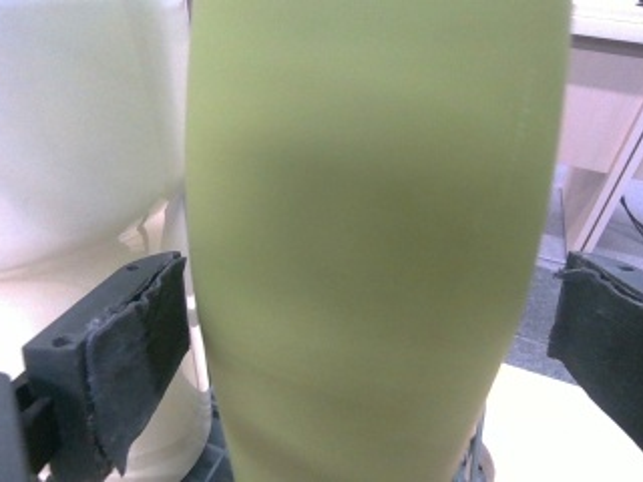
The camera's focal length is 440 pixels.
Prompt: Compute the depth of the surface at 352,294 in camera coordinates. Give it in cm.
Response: 7.7

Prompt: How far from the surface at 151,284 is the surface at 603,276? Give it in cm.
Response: 8.5

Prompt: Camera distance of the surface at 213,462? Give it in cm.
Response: 21.8

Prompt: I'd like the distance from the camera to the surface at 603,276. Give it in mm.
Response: 81

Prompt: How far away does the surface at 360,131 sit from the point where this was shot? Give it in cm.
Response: 6.6

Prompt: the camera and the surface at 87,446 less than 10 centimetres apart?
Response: yes

